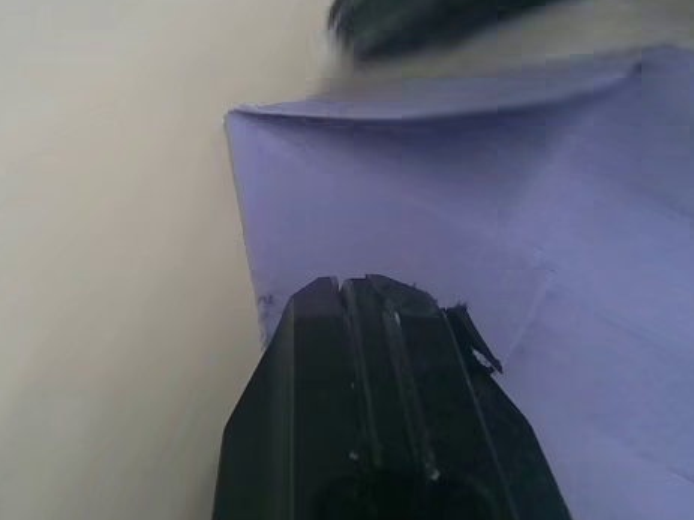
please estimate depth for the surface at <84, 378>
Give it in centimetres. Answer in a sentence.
The range from the camera to the surface at <84, 378> is 10.4 centimetres.
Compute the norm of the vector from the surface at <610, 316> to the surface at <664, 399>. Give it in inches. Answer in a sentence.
The distance from the surface at <610, 316> to the surface at <664, 399> is 0.6 inches.
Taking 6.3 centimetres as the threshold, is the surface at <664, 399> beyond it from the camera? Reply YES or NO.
YES.
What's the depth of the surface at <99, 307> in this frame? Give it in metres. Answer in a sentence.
In camera coordinates, the surface at <99, 307> has a depth of 0.112 metres.
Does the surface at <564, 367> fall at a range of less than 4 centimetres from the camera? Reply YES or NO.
NO.
